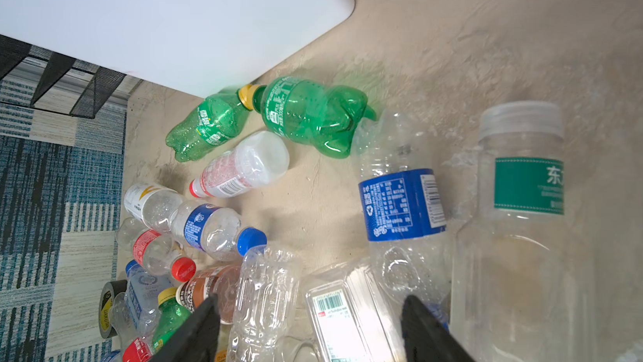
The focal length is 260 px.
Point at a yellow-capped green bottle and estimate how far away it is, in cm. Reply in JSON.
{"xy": [316, 114], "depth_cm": 23.0}
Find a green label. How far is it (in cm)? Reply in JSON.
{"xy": [528, 189], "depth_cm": 14.0}
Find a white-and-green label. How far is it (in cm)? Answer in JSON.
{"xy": [279, 92], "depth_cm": 25.7}
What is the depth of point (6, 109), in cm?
62.1
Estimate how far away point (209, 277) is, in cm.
29.6
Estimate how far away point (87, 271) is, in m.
0.661
